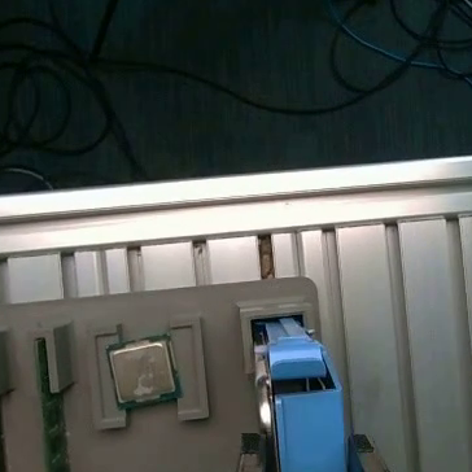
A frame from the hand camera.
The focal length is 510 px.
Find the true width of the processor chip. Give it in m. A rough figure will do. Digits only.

0.04

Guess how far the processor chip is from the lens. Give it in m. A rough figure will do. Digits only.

0.29

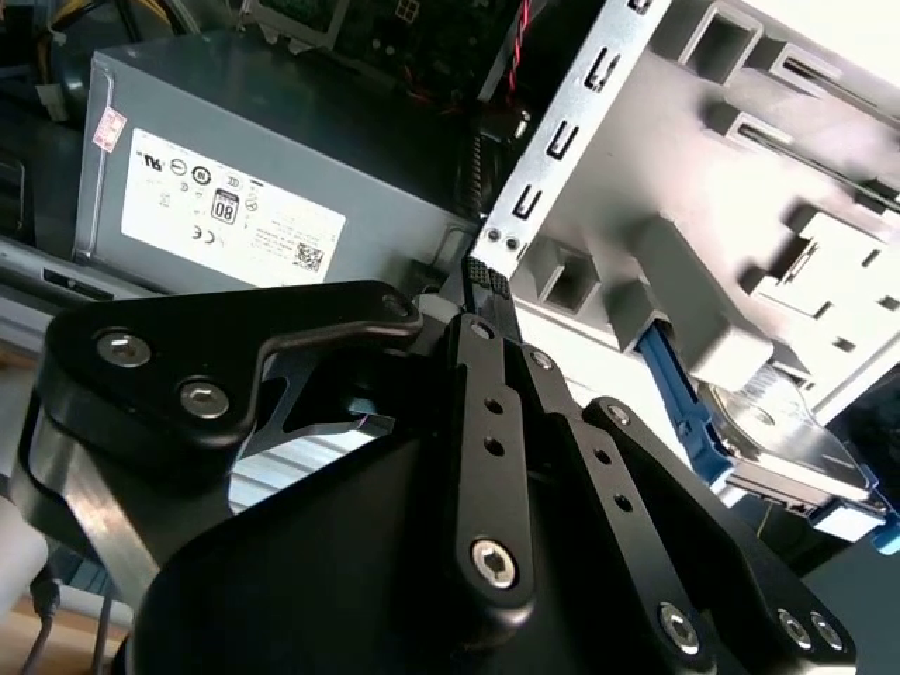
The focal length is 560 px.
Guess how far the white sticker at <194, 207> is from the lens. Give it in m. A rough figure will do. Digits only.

0.20

